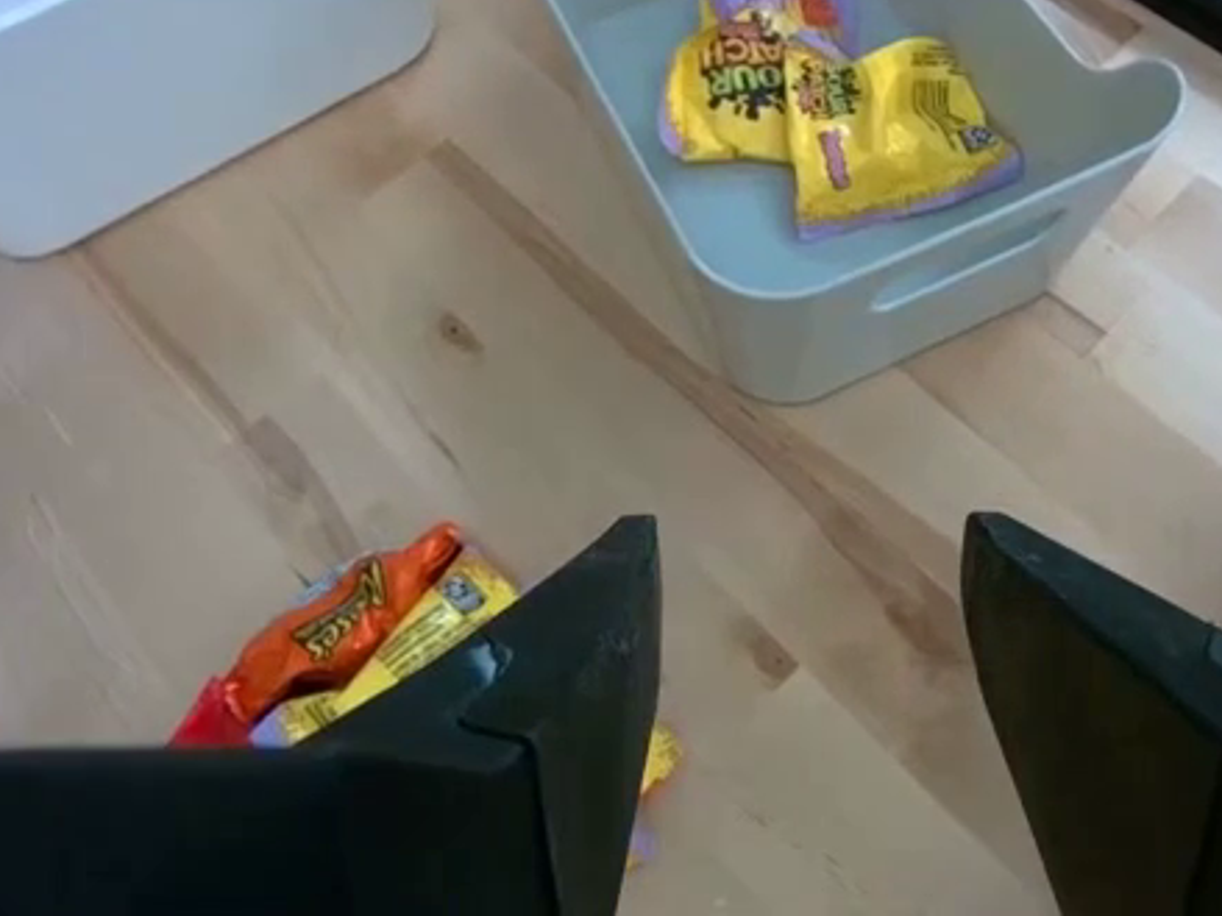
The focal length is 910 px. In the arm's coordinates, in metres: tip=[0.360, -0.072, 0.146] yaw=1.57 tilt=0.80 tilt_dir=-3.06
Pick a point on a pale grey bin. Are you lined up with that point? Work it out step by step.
Pale grey bin: pixel (825, 307)
Going straight down, the gripper lands at: (835, 715)
Offset right in the image ≈ 0.000 m
Offset up in the image ≈ 0.086 m
Image right, in the arm's axes = (cos(yaw), sin(yaw)) = (cos(1.57), sin(1.57)) = (0.001, 1.000)
Image up, in the arm's axes = (-sin(yaw), cos(yaw)) = (-1.000, 0.001)
Move = offset right × image right + offset up × image up = 0.000 × (0.001, 1.000) + 0.086 × (-1.000, 0.001) = (-0.086, 0.000) m
New position = tip + move = (0.360, -0.072) + (-0.086, 0.000) = (0.274, -0.072) m
Distance to move = √((-0.086)² + 0.000²) = 0.086 m
Lined up (within 0.02 m)? 0.086 ≥ 0.02, so no
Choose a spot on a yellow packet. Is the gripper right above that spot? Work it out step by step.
Yellow packet: pixel (900, 151)
Going straight down, the gripper lands at: (835, 715)
Offset right in the image ≈ 0.027 m
Offset up in the image ≈ 0.172 m
Image right, in the arm's axes = (cos(yaw), sin(yaw)) = (cos(1.57), sin(1.57)) = (0.001, 1.000)
Image up, in the arm's axes = (-sin(yaw), cos(yaw)) = (-1.000, 0.001)
Move = offset right × image right + offset up × image up = 0.027 × (0.001, 1.000) + 0.172 × (-1.000, 0.001) = (-0.172, 0.027) m
New position = tip + move = (0.360, -0.072) + (-0.172, 0.027) = (0.188, -0.045) m
Distance to move = √((-0.172)² + 0.027²) = 0.174 m
Lined up (within 0.02 m)? 0.174 ≥ 0.02, so no
